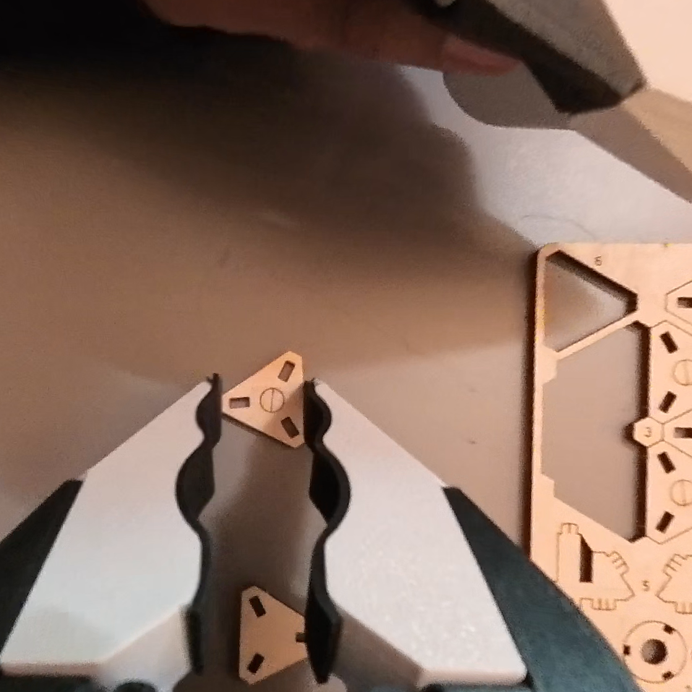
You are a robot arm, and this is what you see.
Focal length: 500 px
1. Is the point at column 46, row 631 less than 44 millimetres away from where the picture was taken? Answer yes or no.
No
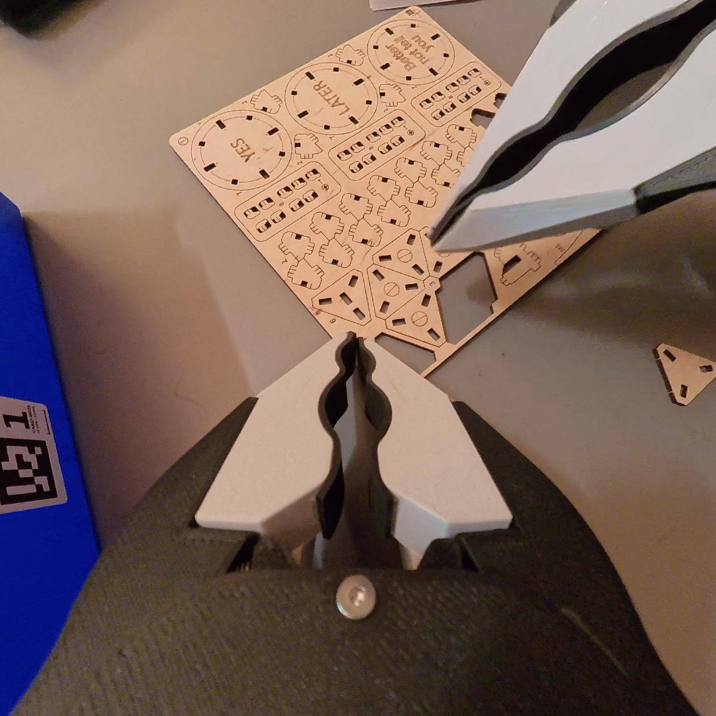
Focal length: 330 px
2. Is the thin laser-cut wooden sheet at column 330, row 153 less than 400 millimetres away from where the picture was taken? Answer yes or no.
Yes
